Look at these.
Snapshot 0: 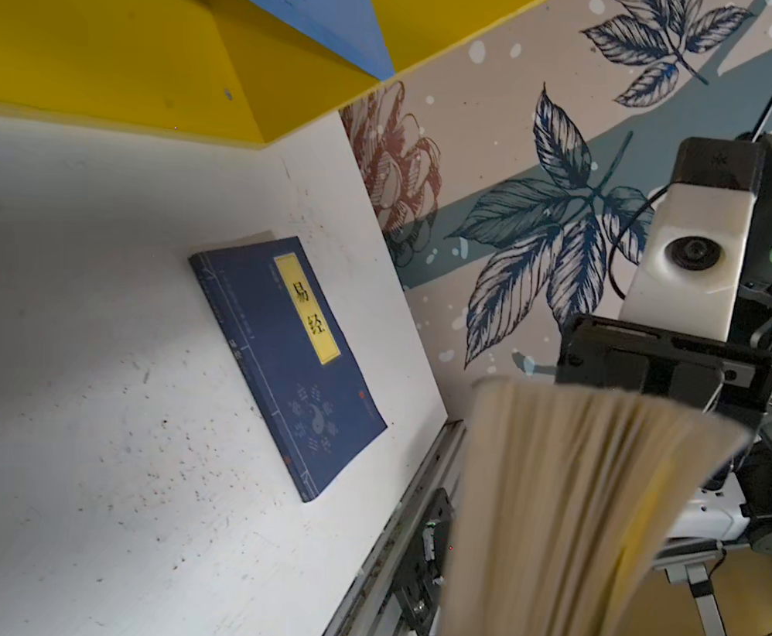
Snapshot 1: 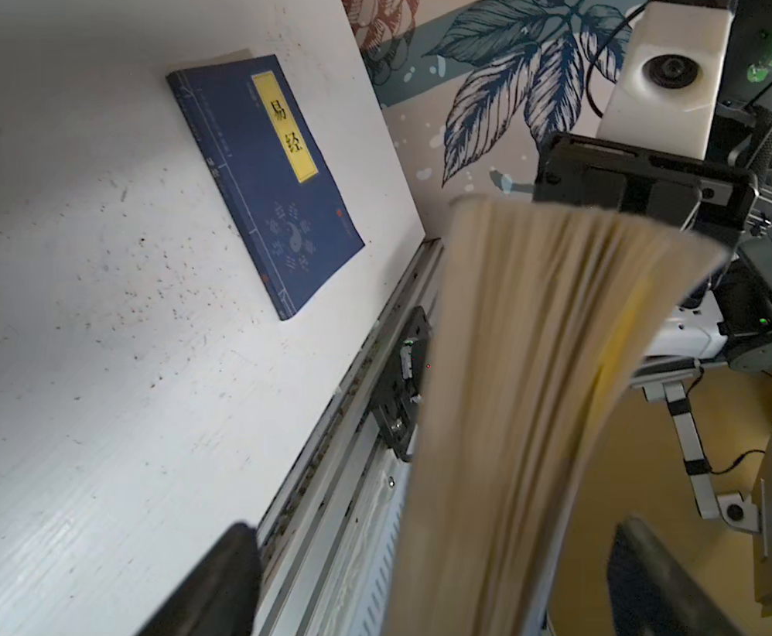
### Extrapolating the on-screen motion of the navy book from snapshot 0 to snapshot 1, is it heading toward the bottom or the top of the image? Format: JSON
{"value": "the top"}

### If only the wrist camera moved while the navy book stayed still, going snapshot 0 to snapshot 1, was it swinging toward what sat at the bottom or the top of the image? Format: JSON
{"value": "the bottom"}

